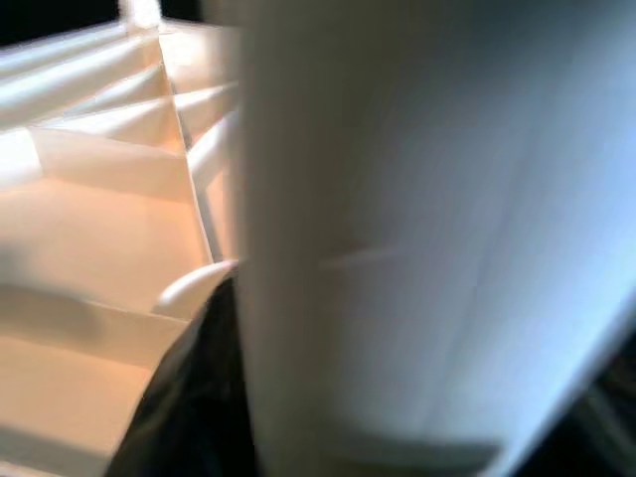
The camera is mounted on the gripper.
<question>How far back from the lens is pixel x=320, y=147?
[A] 3 centimeters
[B] 2 centimeters
[C] 5 centimeters
[D] 9 centimeters</question>
<answer>[C] 5 centimeters</answer>
<question>So how far away from us is pixel x=445, y=139 in this picture?
[A] 5 centimeters
[B] 3 centimeters</question>
<answer>[A] 5 centimeters</answer>
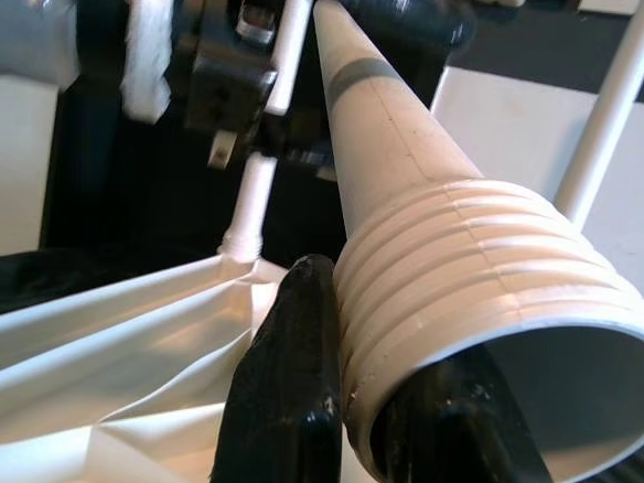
<question>How far back from the lens is pixel x=291, y=322?
[A] 13 centimeters
[B] 27 centimeters
[C] 6 centimeters</question>
<answer>[C] 6 centimeters</answer>
<question>So how far away from us is pixel x=639, y=430 in this picture?
[A] 4 centimeters
[B] 7 centimeters
[C] 12 centimeters
[D] 2 centimeters</question>
<answer>[B] 7 centimeters</answer>
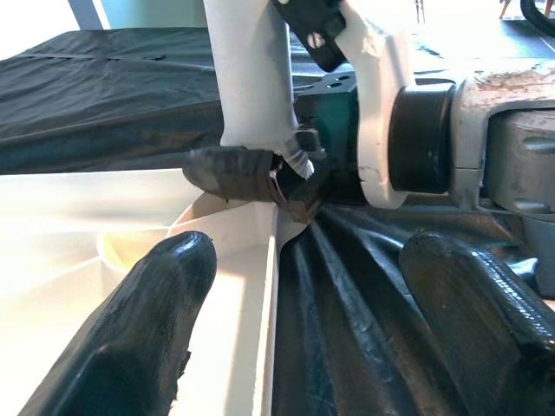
<question>How far back from the lens is pixel x=499, y=169?
[A] 6 centimeters
[B] 12 centimeters
[C] 23 centimeters
[D] 44 centimeters</question>
<answer>[B] 12 centimeters</answer>
<question>So how far away from us is pixel x=134, y=276 in this picture?
[A] 11 centimeters
[B] 7 centimeters</question>
<answer>[B] 7 centimeters</answer>
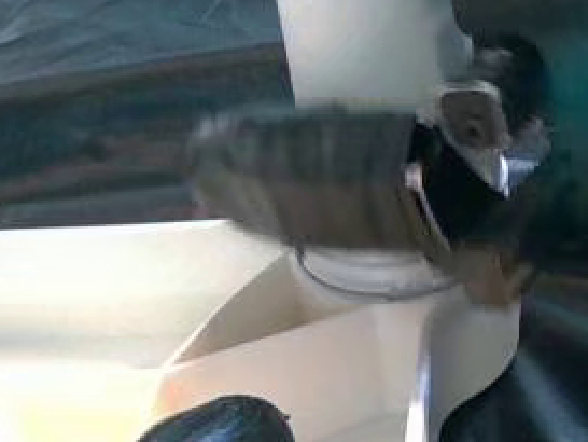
<question>How far back from the lens is pixel x=425, y=117?
[A] 72 centimeters
[B] 15 centimeters
[C] 33 centimeters
[D] 156 centimeters</question>
<answer>[B] 15 centimeters</answer>
<question>So how far away from us is pixel x=449, y=315 in this picture?
[A] 33 centimeters
[B] 21 centimeters
[C] 51 centimeters
[D] 13 centimeters</question>
<answer>[B] 21 centimeters</answer>
